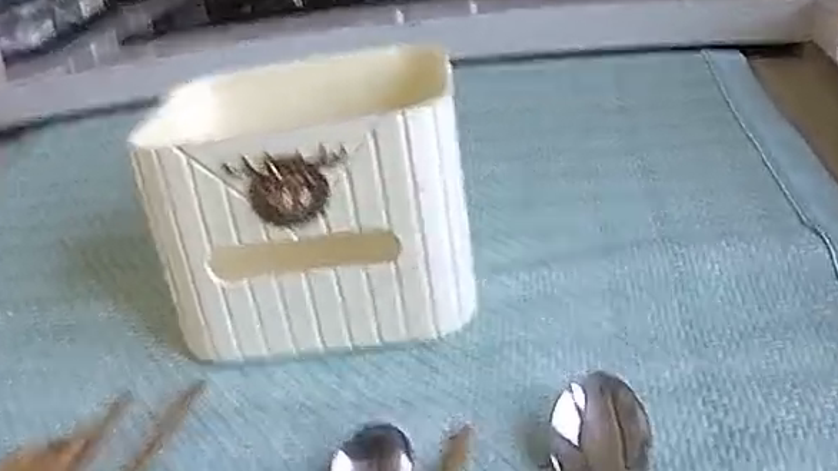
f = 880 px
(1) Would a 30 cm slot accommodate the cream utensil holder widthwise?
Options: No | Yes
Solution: Yes
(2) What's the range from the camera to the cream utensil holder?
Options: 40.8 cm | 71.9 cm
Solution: 40.8 cm
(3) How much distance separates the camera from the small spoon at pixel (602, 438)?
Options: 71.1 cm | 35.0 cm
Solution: 35.0 cm
